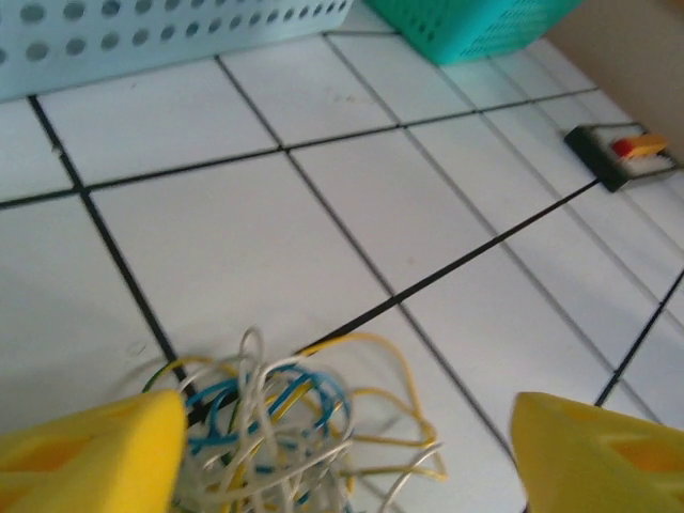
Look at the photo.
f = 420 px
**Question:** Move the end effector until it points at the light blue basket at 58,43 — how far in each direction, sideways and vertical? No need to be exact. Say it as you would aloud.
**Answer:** left: five inches / up: three inches

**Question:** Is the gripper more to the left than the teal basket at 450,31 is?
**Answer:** yep

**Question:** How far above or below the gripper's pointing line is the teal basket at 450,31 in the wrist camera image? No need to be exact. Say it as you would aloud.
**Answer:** up: three inches

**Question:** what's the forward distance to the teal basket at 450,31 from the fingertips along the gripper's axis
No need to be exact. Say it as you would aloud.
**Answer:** twelve inches

